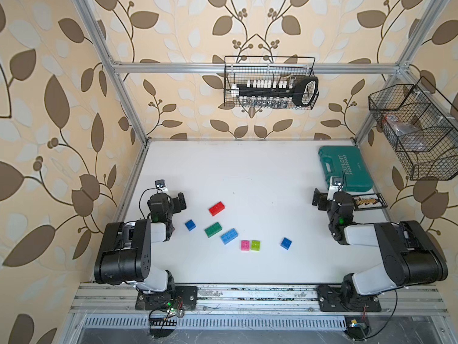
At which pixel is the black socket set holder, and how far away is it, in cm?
(301, 91), 84.9 cm
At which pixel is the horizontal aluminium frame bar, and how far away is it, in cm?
(112, 68), 93.4 cm
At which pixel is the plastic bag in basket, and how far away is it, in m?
(410, 137), 0.713 m
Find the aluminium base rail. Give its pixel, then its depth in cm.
(216, 301), 76.2 cm
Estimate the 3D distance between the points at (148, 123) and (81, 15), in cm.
51.5
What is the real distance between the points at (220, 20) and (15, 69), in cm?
61.8
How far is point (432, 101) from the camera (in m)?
0.759
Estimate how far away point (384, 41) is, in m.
0.863
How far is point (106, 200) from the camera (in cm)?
94.6
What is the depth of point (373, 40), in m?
0.861
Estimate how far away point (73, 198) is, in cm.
74.8
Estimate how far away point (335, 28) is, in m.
0.834
